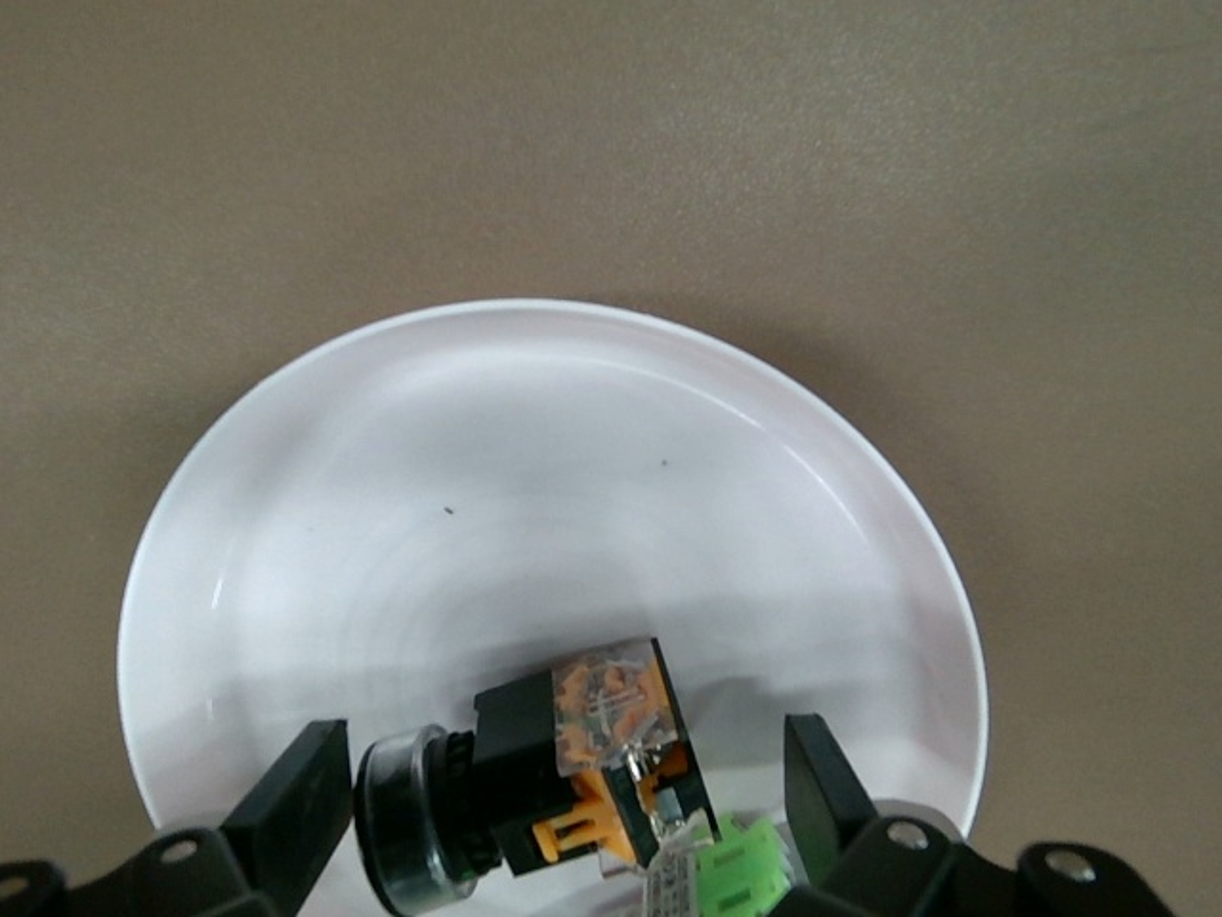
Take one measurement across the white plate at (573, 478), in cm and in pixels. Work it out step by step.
Real size ≈ 16.9 cm
Opposite edges: (137, 560), (954, 568)
Apparent size = sqrt((954 - 137)^2 + (568 - 560)^2) = 817 px
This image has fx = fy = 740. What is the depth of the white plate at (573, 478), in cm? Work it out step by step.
Depth = focal length * real size / apparent size = 740 * 16.9 / 817 = 15.3 cm
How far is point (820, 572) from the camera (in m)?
0.16
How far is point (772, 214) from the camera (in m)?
0.15
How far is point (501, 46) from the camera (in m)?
0.14
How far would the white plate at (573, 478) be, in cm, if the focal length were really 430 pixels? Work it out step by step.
Depth = focal length * real size / apparent size = 430 * 16.9 / 817 = 8.9 cm
